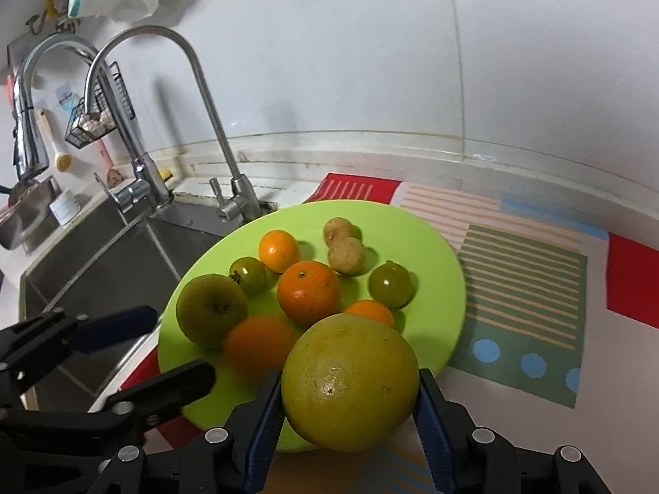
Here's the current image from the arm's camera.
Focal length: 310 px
Operator: Set the gripper width for the citrus @ <350, 382>: how wide is it, in millimeters?
Robot: The citrus @ <350, 382> is roughly 45 millimeters across.
Operator: which one closer to camera, the apple @ <212, 308> or the citrus @ <350, 382>?
Robot: In this photo, of the apple @ <212, 308> and the citrus @ <350, 382>, the one closer to the camera is the citrus.
Operator: What's the distance to the sink @ <92, 273> from the camera position, in millimeters?
Robot: From where the picture was taken, the sink @ <92, 273> is about 381 millimeters away.
Operator: What's the spatial distance between the apple @ <212, 308> and the citrus @ <350, 382>, in millimeters?
Robot: The straight-line distance between the apple @ <212, 308> and the citrus @ <350, 382> is 118 millimeters.
Operator: Between the tangerine @ <308, 292> and the sink @ <92, 273>, how far is it, in millimeters?
Robot: Going straight from the sink @ <92, 273> to the tangerine @ <308, 292> covers 444 millimeters.
